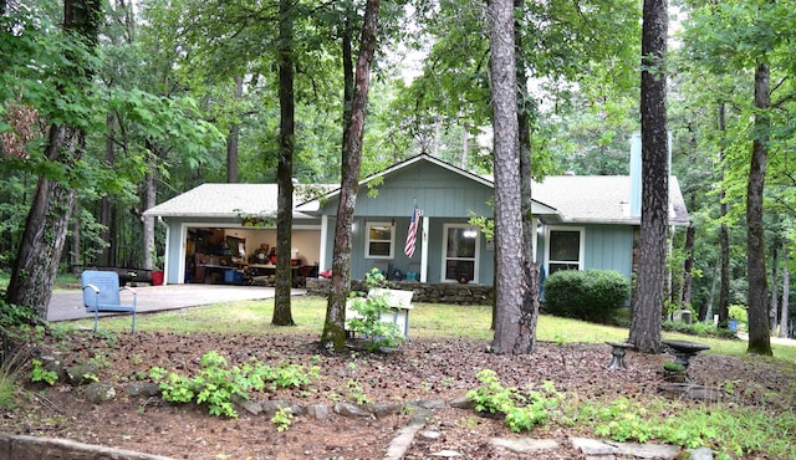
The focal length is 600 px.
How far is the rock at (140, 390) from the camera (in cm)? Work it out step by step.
Edge pixels: (124, 389), (159, 389)
Physical span ≈ 28.9 cm
Apparent span = 159 - 124 = 35 px
Depth = focal length × physical span / apparent span = 600 × 28.9 / 35 = 495.4 cm
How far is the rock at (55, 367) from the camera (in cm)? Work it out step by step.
Edge pixels: (40, 356), (64, 379)
Physical span ≈ 28.6 cm
Apparent span = √((64 - 40)² + (379 - 356)²) = 33 px
Depth = focal length × physical span / apparent span = 600 × 28.6 / 33 = 520.0 cm
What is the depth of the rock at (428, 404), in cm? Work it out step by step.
Edge pixels: (412, 403), (445, 403)
Physical span ≈ 27.9 cm
Apparent span = 445 - 412 = 33 px
Depth = focal length × physical span / apparent span = 600 × 27.9 / 33 = 507.3 cm
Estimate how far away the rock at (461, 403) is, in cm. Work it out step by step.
Edge pixels: (448, 402), (474, 402)
Physical span ≈ 21.1 cm
Apparent span = 474 - 448 = 26 px
Depth = focal length × physical span / apparent span = 600 × 21.1 / 26 = 486.9 cm
